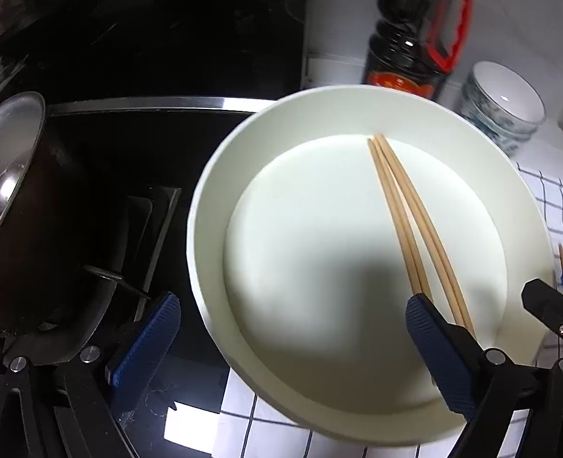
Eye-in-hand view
In terms of distance to the camera, which is greater: the point at (214,109) or the point at (369,354)?
Answer: The point at (214,109).
Can you tell how much farther the camera is from the point at (280,55) than from the point at (314,384)?
Answer: 0.096 m.
Which is closer to the camera if you compare the point at (278,23) and the point at (74,322)?
Answer: The point at (74,322).
Checking: how far is the point at (497,326) from my camera right now?
Answer: 0.194 m.
